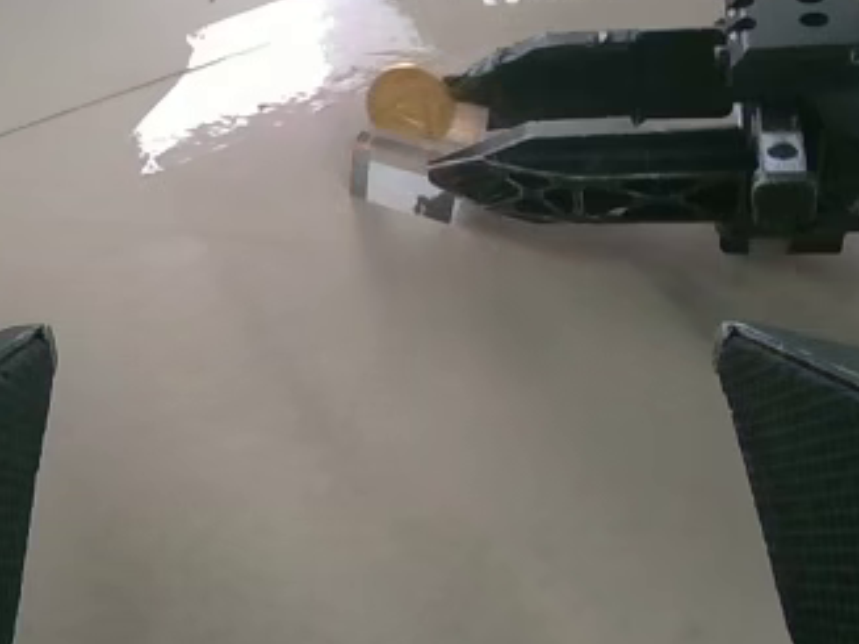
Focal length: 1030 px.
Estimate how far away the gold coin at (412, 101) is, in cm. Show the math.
Actual size ≈ 2.4 cm
Edges: (372, 91), (456, 112)
Size in the image = √((456 - 372)² + (112 - 91)²) = 87 px
Depth = focal length · actual size / size in the image = 1030 · 2.4 / 87 = 28.4 cm
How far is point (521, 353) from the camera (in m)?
0.250
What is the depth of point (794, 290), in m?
0.262
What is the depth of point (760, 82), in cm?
21.9
